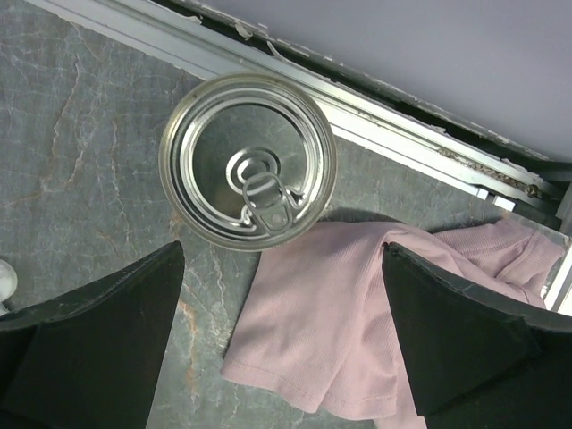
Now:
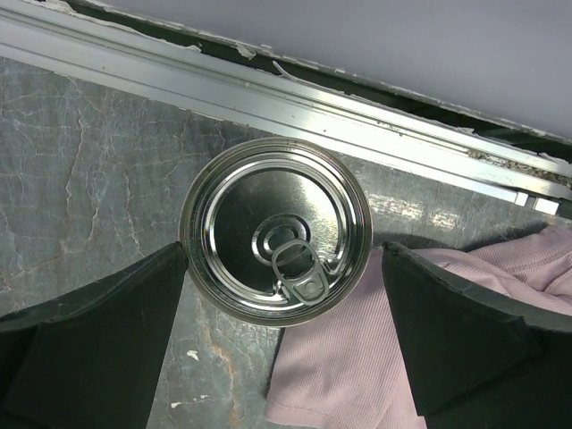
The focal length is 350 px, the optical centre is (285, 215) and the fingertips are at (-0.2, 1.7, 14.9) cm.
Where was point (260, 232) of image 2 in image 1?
[235, 161]
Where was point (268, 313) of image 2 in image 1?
[234, 238]
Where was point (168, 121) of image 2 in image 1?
[162, 77]
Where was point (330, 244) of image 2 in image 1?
[297, 180]
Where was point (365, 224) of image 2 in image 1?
[331, 170]
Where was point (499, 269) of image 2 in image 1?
[456, 252]
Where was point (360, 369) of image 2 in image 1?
[317, 327]
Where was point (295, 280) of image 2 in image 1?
[262, 209]
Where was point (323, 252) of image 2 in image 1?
[290, 186]
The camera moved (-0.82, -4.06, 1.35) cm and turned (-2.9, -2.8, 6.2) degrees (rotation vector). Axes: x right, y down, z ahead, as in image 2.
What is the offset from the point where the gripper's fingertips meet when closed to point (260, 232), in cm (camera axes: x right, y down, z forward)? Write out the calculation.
Same point in image 1: (235, 161)
Lens distortion: small
Without the rotation = (235, 161) rotated by (2.9, 2.8, -6.2) degrees = (245, 148)
Shift in y = 148 - 232 = -84 px
Pixels from centre = 148 - 215 = -67 px
Depth = (focal length * move down - pixels from centre * move ahead) / shift = (350 * (-4.06) - (-67) * 1.35) / (-84) = (-1421 - (-90.45)) / (-84) = -1330.55 / (-84) = 15.8 cm
Right of the camera = (x - centre x) * depth / focal length = (260 - 285) * 15.8 / 350 = -1.1 cm
Down from the camera = (y - centre y) * depth / focal length = (232 - 215) * 15.8 / 350 = 0.8 cm
Offset = (right, down, depth) - fingertips = (-1.1, 0.8, 15.8) - (-0.2, 1.7, 14.9) = (-0.9, -0.9, 0.9) cm
Is that point where the fingertips would close? maybe
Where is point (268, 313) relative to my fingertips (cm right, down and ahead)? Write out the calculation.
Same point in image 1: (234, 238)
Lens distortion: small
Without the rotation = (234, 238) rotated by (2.9, 2.8, -6.2) degrees = (253, 225)
Shift in y = 225 - 313 = -88 px
Pixels from centre = 225 - 215 = 10 px
Depth = (focal length * move down - pixels from centre * move ahead) / shift = (350 * (-4.06) - 10 * 1.35) / (-88) = (-1421 - 13.5) / (-88) = -1434.5 / (-88) = 16.3 cm
Right of the camera = (x - centre x) * depth / focal length = (268 - 285) * 16.3 / 350 = -0.8 cm
Down from the camera = (y - centre y) * depth / focal length = (313 - 215) * 16.3 / 350 = 4.6 cm
Offset = (right, down, depth) - fingertips = (-0.8, 4.6, 16.3) - (-0.2, 1.7, 14.9) = (-0.6, 2.9, 1.4) cm
Is that point where the fingertips would close? no
